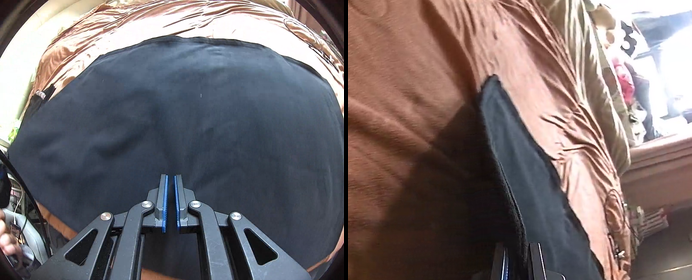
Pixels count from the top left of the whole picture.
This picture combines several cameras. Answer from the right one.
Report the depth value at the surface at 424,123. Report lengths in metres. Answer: around 0.237 m
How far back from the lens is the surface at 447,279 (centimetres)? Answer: around 18.5 cm
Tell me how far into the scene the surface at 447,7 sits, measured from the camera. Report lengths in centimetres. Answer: around 35.1 cm
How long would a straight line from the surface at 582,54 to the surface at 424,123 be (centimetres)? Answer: around 103.6 cm
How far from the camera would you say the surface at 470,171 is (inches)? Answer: around 10.7 in
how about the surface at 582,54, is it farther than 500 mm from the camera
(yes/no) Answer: yes
